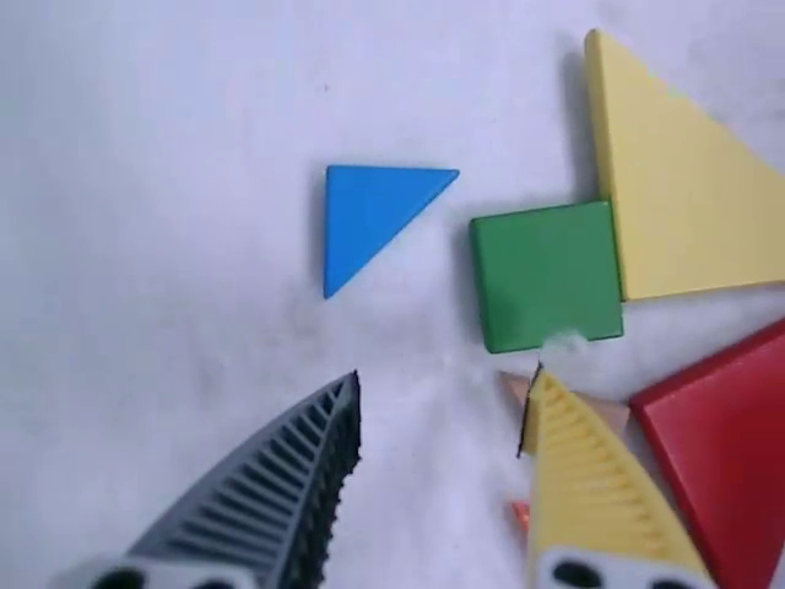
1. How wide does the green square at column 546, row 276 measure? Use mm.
Roughly 36 millimetres.
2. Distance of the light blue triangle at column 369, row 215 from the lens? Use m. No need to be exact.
Roughly 0.14 metres.
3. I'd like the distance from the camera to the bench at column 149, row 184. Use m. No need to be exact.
Roughly 0.15 metres.
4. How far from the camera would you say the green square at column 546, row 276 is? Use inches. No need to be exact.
Roughly 6 inches.
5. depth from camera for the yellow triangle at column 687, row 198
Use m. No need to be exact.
Roughly 0.14 metres.
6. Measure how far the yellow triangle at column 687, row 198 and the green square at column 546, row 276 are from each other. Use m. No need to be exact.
Roughly 0.04 metres.
